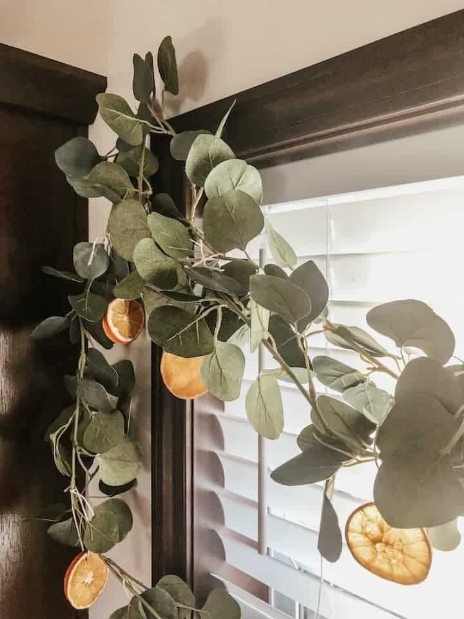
Could you tell me how long the green leaf at pixel [414, 327] is in the real world?
A. 39 mm
B. 63 mm
B
Along its longest axis, how long is the round green leaf at pixel [265, 406]?
A. 16 mm
B. 29 mm
C. 95 mm
D. 52 mm
D
Checking: how far is the round green leaf at pixel [265, 406] from my camera right now?
A. 405 mm
B. 737 mm
B
How long is the dried citrus slice at pixel [388, 547] at its longest point?
A. 34 mm
B. 71 mm
C. 151 mm
D. 16 mm
B
